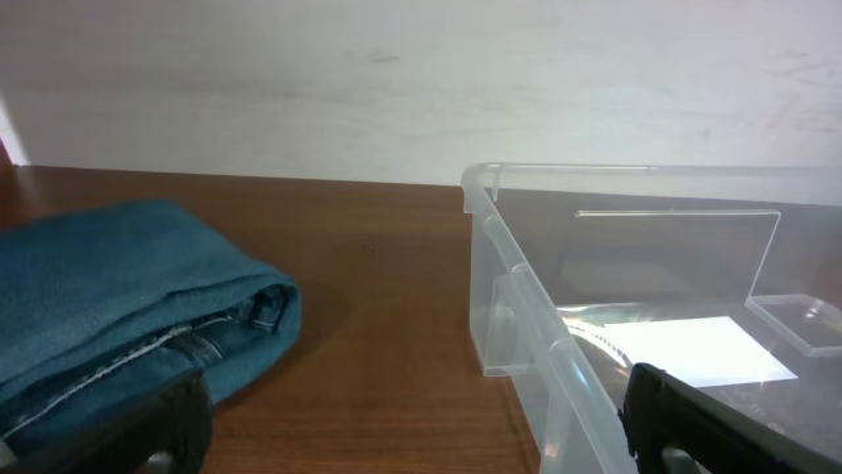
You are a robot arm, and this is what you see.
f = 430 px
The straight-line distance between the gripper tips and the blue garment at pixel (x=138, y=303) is 25.3 cm.
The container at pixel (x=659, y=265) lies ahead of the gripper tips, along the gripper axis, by 26.2 cm.
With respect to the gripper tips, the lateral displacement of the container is 21.4 cm right.
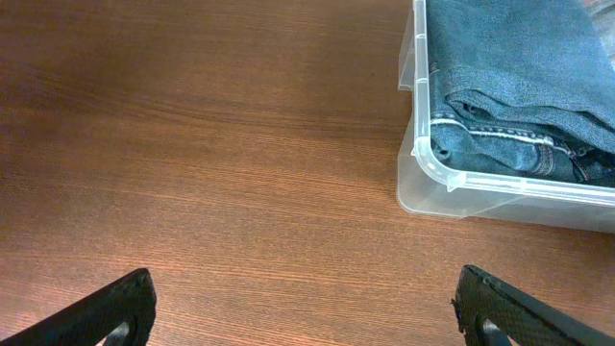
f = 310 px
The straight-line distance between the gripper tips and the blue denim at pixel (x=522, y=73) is 27.9 cm.
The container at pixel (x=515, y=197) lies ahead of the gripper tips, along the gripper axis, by 14.3 cm.
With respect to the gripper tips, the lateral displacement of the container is 16.6 cm right.
